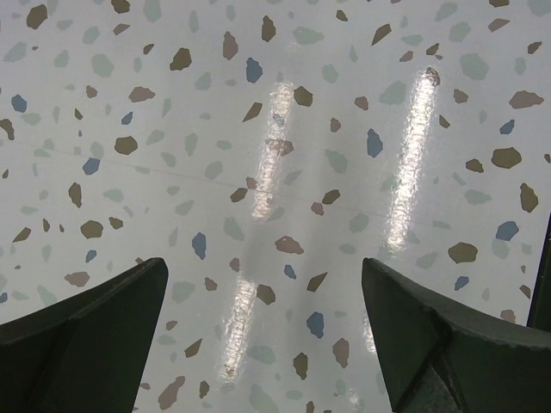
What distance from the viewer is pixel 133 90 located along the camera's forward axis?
256mm

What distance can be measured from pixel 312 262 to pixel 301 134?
0.09m

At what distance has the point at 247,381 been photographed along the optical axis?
0.804 ft

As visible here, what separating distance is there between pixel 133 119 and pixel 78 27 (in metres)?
0.09

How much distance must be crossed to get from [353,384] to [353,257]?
9.0 cm

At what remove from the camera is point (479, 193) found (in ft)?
0.74

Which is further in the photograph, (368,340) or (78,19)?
(78,19)

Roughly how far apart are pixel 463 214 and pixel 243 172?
15.7 centimetres

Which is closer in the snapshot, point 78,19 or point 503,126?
point 503,126

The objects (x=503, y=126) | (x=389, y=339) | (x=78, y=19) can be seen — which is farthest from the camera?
(x=78, y=19)

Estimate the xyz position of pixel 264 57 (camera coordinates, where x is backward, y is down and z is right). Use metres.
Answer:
(-0.245, -0.111, -0.012)

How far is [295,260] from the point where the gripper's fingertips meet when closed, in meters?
0.10

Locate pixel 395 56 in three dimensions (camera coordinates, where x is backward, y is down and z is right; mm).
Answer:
(-234, -107, 80)

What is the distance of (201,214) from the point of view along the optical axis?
250mm

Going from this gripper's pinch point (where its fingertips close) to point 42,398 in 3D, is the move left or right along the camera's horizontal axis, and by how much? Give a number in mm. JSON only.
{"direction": "left", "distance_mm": 42}

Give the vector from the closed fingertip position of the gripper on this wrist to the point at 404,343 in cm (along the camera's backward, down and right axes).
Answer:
(4.9, 1.6, 4.5)

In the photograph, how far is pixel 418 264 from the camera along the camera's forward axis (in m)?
0.23

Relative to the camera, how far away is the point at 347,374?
23.7cm

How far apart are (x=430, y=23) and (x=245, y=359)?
0.894 ft

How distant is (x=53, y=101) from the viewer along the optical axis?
26.4 cm

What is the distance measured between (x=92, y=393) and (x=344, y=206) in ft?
0.60

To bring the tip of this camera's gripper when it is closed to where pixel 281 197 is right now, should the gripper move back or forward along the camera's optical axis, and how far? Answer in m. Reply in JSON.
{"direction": "forward", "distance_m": 0.095}

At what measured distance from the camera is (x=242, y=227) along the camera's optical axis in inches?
9.69

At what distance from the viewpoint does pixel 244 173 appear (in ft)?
0.81

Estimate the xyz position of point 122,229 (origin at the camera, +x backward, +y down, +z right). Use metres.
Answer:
(-0.257, 0.015, -0.122)

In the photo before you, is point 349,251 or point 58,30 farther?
point 58,30

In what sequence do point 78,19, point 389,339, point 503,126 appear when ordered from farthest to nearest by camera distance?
point 78,19 → point 503,126 → point 389,339
